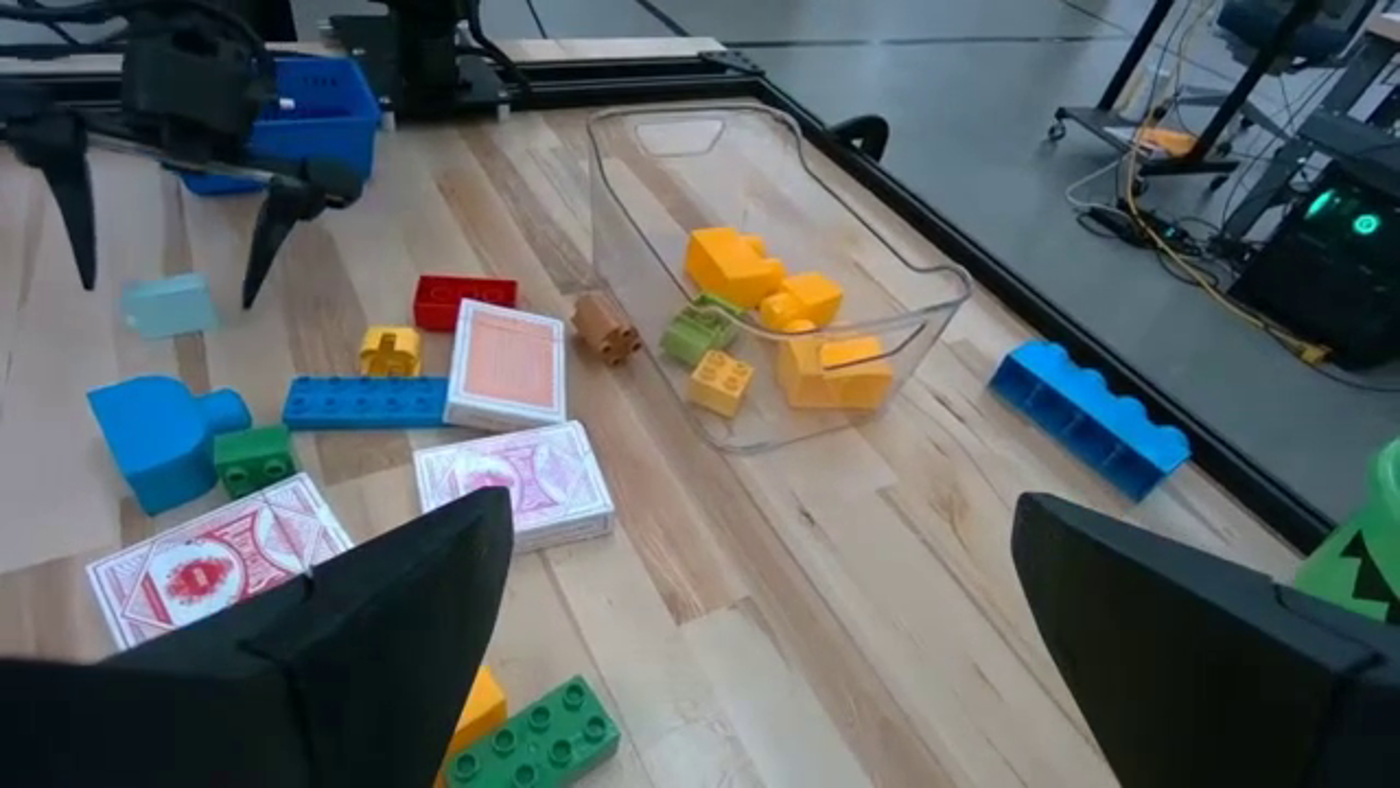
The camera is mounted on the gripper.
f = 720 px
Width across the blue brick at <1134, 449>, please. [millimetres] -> 47
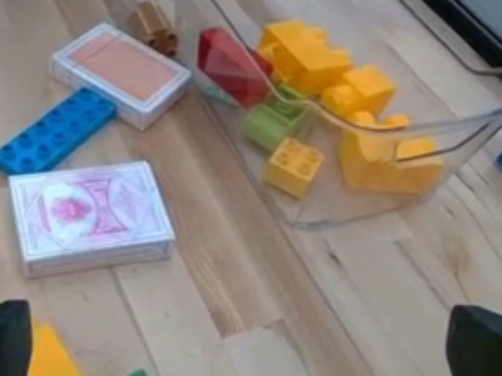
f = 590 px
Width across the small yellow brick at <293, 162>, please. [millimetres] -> 34
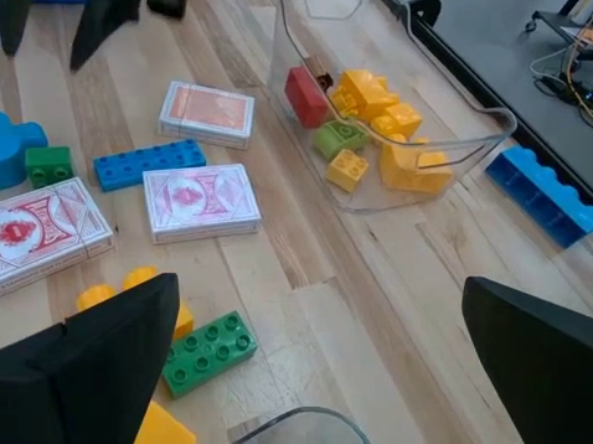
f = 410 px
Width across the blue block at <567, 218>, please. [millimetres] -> 51
